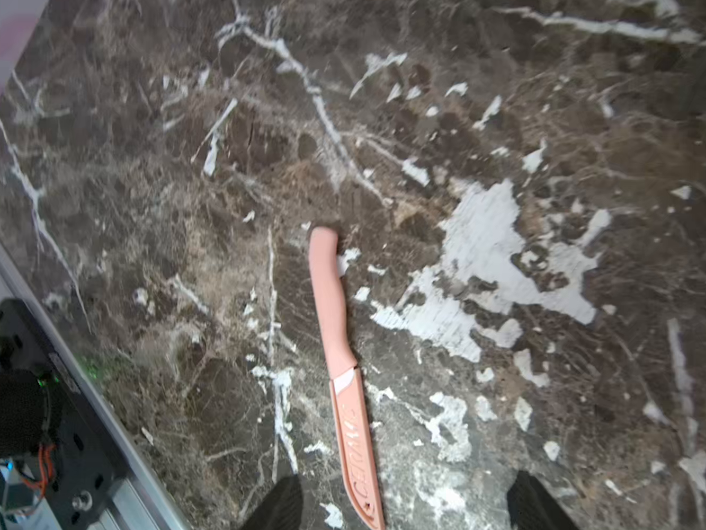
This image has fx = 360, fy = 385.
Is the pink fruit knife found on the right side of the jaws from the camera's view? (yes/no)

no

